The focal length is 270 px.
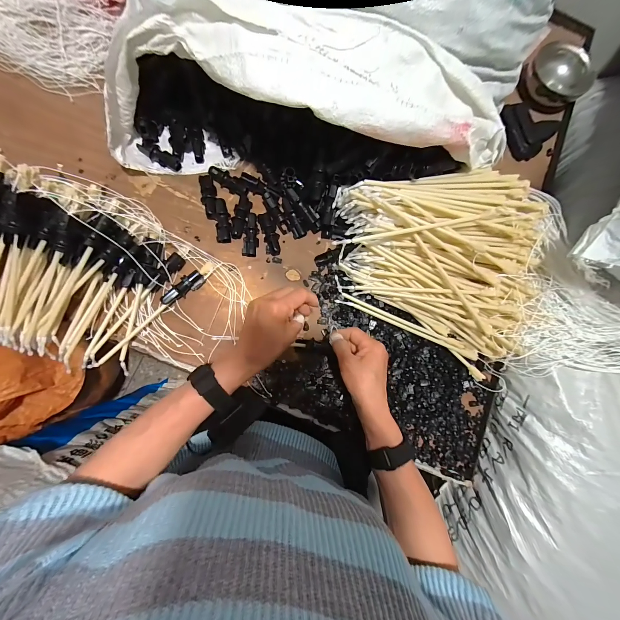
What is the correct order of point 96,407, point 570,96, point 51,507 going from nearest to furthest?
point 51,507 < point 570,96 < point 96,407

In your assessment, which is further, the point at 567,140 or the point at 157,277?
the point at 567,140

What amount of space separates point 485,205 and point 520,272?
10.5 centimetres

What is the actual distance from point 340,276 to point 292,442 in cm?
26.0

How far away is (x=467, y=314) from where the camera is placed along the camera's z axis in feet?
1.328

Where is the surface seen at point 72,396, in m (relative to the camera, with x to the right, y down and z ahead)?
(-0.537, 0.195, 0.616)

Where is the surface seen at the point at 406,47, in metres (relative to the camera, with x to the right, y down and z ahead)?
(0.107, -0.293, 0.304)

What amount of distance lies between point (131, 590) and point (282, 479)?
0.405 ft

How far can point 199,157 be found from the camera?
437 millimetres

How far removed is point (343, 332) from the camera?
1.255 ft

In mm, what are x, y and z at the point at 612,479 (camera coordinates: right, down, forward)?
(387, 216, 348)

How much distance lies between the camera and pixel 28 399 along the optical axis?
23.94 inches

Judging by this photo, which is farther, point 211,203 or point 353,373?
point 211,203

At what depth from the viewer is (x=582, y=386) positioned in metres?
0.379

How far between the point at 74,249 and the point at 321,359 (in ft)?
1.160

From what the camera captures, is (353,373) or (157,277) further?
(157,277)

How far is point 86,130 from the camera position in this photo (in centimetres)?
42.8

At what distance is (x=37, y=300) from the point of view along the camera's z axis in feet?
1.164

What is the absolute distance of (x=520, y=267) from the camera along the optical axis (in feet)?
1.234

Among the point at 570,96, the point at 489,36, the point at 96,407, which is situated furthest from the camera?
the point at 96,407

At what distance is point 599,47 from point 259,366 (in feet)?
3.045

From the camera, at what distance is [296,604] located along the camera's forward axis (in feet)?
0.520

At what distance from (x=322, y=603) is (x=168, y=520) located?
11.1 cm
